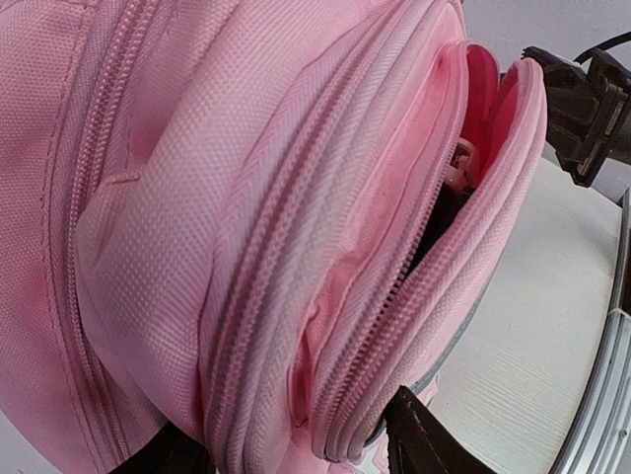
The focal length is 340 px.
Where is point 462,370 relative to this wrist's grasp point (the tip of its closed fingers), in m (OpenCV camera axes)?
(0.185, 0.115, 0.255)

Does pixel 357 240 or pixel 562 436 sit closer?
pixel 357 240

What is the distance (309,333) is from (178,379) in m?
0.03

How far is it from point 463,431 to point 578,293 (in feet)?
0.89

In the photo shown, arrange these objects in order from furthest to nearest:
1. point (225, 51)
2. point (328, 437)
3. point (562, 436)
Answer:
point (562, 436)
point (328, 437)
point (225, 51)

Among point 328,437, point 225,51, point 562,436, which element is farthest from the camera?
point 562,436

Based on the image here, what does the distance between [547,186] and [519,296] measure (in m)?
0.25

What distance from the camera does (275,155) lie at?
64 mm

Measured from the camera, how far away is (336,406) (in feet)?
0.24

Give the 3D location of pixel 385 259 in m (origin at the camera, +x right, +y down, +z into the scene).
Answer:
(0.019, 0.007, 0.079)

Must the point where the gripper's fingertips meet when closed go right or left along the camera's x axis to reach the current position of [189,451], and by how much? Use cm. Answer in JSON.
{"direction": "left", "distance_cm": 2.6}

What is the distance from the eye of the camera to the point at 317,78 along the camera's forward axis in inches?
2.63

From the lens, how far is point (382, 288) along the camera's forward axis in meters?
0.08

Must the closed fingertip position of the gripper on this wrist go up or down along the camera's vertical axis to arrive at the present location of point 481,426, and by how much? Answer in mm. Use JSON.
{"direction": "down", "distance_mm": 172}

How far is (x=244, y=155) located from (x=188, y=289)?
0.03 metres

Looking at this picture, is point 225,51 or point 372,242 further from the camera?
point 372,242

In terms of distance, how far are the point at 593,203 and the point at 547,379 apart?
36.5cm

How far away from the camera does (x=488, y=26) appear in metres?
0.48

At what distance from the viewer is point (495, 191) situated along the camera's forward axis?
0.255 ft

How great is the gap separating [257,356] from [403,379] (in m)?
0.04

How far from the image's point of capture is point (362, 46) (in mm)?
71

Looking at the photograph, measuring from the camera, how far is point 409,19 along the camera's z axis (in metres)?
0.08

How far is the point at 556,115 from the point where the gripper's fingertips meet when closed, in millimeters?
239

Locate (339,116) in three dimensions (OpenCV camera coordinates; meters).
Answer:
(0.007, -0.023, 0.065)

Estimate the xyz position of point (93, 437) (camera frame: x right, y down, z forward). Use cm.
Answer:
(-7.5, 7.3, 8.6)

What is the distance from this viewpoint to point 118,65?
60mm
